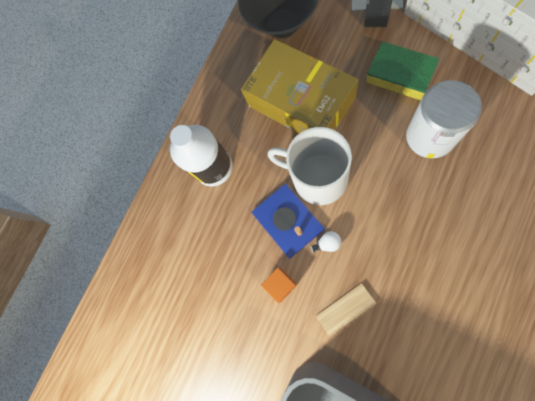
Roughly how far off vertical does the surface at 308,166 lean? Around 90°
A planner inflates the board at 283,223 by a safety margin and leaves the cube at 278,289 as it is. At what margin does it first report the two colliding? Around 20mm
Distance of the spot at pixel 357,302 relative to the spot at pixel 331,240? Around 98mm
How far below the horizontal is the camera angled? Around 75°
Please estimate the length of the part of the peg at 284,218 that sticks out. Around 7mm
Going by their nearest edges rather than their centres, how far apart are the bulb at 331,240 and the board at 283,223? Around 6mm
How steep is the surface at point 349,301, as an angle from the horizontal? Around 0°
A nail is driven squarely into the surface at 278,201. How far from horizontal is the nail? Around 90°
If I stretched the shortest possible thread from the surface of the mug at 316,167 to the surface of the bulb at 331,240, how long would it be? Around 45mm
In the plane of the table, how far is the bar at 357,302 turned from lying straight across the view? Around 35°
